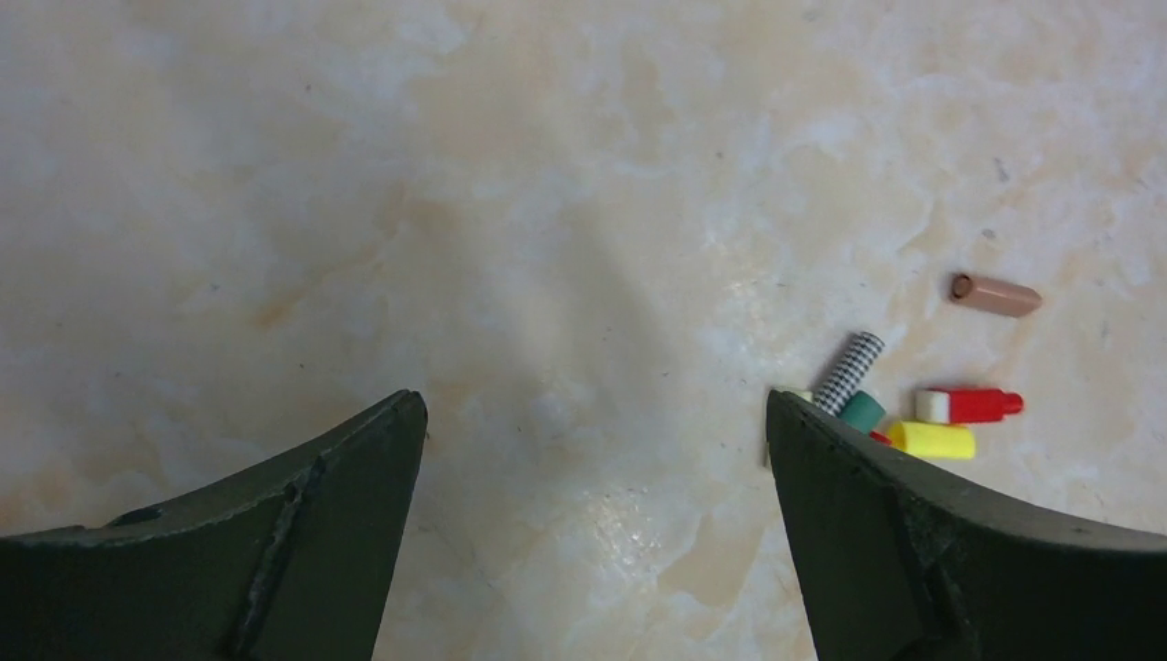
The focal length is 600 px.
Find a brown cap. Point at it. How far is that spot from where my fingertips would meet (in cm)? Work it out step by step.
Where the fingertips would meet: at (593, 407), depth ≈ 14.9 cm
Brown cap: at (994, 294), depth ≈ 22.0 cm
Forward = object depth - fingertip depth = 22.0 - 14.9 = 7.1 cm
Right of the fingertips ≈ 15.0 cm
Down from the fingertips ≈ -3.3 cm
Distance = √(forward² + right² + down²) = √(7.1² + 15.0² + (-3.3)²) = 16.9 cm
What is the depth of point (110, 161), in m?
0.172
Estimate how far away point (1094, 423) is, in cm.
24.2
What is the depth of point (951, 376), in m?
0.228
